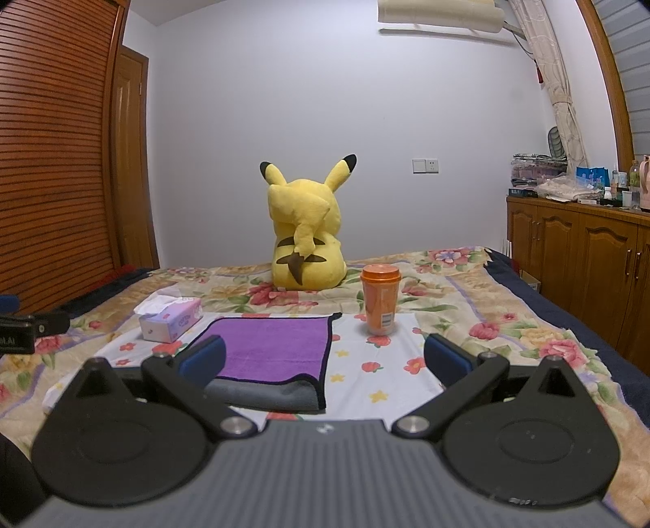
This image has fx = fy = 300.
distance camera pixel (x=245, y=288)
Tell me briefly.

Somewhere near 1.04 m.

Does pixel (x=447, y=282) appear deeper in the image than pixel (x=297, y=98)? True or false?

False.

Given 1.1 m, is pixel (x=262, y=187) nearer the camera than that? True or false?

False.

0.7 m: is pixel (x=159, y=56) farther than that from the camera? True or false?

True.

